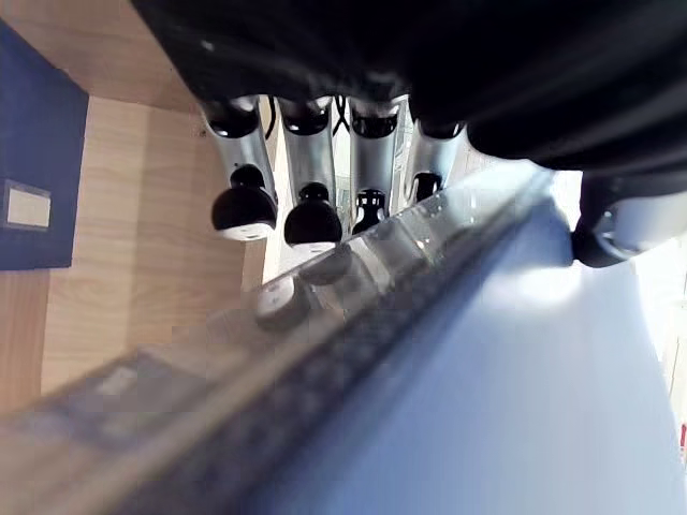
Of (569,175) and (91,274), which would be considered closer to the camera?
(569,175)

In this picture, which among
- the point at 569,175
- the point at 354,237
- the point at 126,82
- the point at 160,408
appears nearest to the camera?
the point at 160,408

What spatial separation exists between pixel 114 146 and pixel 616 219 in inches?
26.22

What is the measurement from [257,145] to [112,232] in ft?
1.828

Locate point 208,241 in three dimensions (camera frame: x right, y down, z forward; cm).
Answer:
(-24.9, -4.4, 56.4)

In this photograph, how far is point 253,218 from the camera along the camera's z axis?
11.1cm

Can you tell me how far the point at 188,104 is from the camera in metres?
0.519

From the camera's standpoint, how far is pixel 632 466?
7.2 centimetres

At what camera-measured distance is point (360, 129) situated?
101 mm

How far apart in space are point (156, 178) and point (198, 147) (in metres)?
0.086

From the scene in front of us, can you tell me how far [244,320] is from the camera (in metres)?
0.057

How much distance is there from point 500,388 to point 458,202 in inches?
1.69

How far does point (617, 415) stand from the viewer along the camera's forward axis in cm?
7.5

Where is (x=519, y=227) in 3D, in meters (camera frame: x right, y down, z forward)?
(0.037, -0.009, 0.072)

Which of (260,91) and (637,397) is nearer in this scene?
(260,91)

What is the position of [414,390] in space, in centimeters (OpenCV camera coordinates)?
(0.9, 1.8, 4.9)

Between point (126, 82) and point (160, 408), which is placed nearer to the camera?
point (160, 408)

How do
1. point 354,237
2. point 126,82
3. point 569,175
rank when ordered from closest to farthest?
point 354,237 → point 569,175 → point 126,82

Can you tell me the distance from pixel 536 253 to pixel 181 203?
0.592m

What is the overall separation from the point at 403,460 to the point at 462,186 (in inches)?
2.53

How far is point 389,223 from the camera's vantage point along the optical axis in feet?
0.240

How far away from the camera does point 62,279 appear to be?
51.9 cm

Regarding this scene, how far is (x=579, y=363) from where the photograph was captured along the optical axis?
0.235ft
